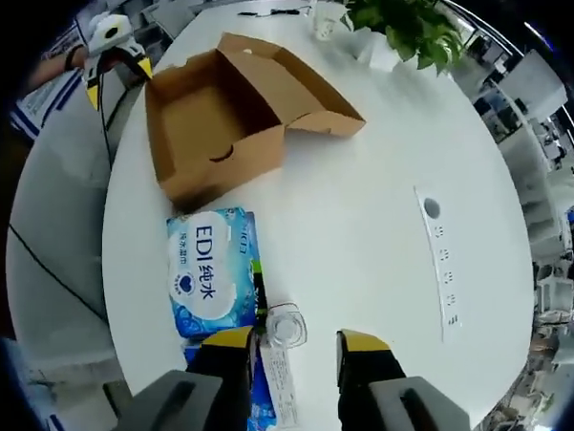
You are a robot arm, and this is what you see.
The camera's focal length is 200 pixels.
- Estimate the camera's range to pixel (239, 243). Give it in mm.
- 211 mm.
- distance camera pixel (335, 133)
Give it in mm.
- 277 mm.
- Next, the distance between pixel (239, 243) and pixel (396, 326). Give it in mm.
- 249 mm.
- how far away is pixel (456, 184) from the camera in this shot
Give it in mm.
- 320 mm.
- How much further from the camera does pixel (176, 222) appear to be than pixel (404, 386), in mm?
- 164 mm.
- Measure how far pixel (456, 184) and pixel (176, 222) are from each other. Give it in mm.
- 509 mm.
